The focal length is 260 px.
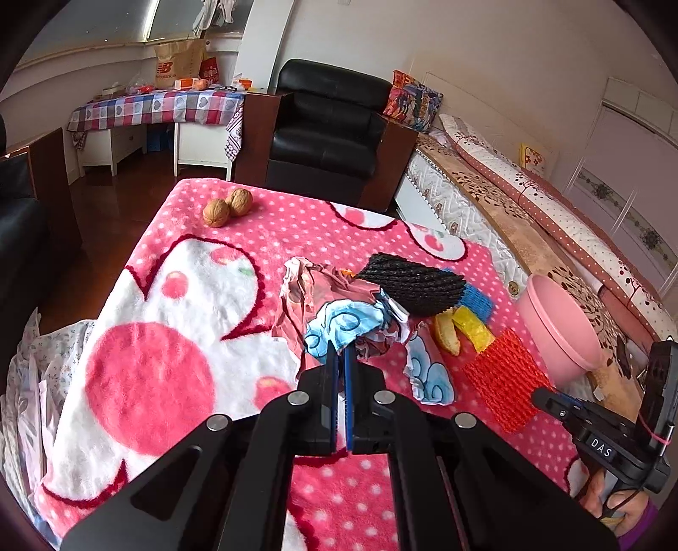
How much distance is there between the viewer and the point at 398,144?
1221mm

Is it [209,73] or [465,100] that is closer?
[209,73]

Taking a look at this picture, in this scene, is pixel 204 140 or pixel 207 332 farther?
pixel 204 140

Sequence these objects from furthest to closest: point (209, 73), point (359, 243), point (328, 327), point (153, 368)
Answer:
point (209, 73), point (359, 243), point (153, 368), point (328, 327)

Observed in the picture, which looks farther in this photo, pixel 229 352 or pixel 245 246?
pixel 245 246

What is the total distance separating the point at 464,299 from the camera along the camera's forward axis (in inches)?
12.01

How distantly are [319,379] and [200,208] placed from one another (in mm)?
288

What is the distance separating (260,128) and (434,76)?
132.2 cm

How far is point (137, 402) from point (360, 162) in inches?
53.50

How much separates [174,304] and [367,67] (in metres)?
1.985

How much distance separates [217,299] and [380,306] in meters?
0.154

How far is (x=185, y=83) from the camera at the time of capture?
1026 millimetres

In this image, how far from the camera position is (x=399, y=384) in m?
0.206

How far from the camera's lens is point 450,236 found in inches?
16.32

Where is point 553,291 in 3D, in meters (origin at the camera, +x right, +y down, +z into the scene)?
(0.447, 0.025, 0.412)

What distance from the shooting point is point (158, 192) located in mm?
1129

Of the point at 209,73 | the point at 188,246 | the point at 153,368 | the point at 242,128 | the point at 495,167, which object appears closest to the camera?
the point at 153,368

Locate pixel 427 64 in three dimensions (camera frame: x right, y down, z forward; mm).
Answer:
(626, -1545, 1320)

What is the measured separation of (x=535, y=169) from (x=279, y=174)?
2.180 metres

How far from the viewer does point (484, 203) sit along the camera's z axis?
761 millimetres

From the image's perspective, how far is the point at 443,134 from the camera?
143.7cm

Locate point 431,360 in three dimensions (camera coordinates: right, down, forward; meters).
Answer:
(0.078, 0.069, 0.205)

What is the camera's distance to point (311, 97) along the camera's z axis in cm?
139.6
